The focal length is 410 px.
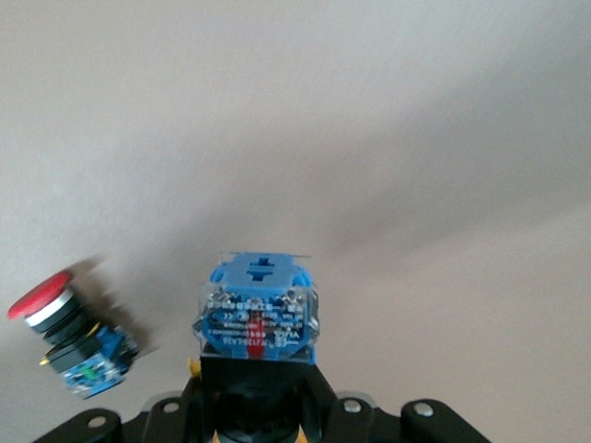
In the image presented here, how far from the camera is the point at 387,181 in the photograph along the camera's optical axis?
0.227 metres

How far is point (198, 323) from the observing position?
117 millimetres

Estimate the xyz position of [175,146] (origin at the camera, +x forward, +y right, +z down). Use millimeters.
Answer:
(227, -68, -42)

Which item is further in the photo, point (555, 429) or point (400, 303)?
point (555, 429)

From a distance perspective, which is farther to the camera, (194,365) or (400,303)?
(400,303)

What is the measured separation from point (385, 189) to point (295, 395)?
136mm

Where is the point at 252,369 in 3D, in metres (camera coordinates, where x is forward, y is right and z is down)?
(0.117, -0.013, 0.043)

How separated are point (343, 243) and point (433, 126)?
0.081 meters

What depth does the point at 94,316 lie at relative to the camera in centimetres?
26.7

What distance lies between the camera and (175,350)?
273 millimetres

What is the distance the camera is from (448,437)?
98 mm

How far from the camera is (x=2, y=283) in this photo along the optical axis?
26.3cm

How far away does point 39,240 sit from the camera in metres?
0.251

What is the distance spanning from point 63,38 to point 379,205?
19.3 centimetres

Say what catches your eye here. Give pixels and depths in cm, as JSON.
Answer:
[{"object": "dark yellow-capped switch", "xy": [257, 312], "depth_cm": 11.3}]

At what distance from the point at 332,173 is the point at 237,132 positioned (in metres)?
0.057

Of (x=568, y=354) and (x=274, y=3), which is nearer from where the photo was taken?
(x=274, y=3)

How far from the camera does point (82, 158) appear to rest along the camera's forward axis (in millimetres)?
232
